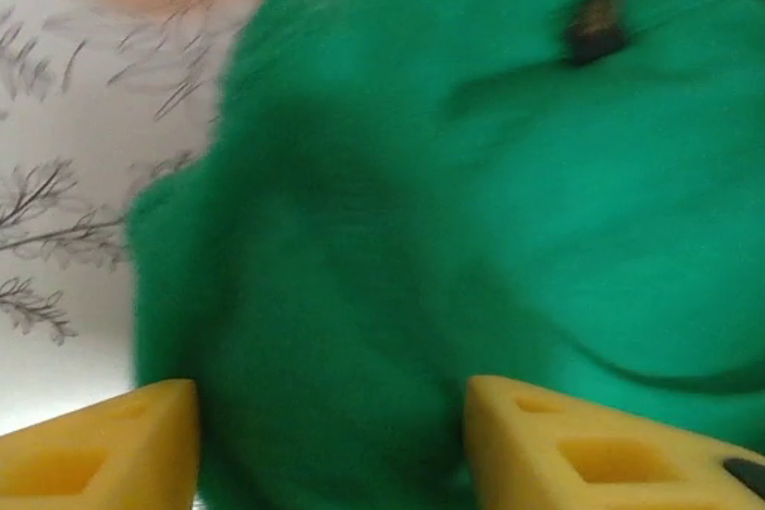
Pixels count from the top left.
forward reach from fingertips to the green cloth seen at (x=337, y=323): 0.9 cm
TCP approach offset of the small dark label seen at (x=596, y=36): 7.3 cm
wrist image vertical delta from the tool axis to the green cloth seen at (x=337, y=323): up 0.9 cm
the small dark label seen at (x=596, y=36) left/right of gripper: right
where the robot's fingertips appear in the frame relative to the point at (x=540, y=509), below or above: above
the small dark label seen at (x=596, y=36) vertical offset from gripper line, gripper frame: up 4.4 cm
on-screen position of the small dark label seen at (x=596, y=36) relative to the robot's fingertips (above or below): above
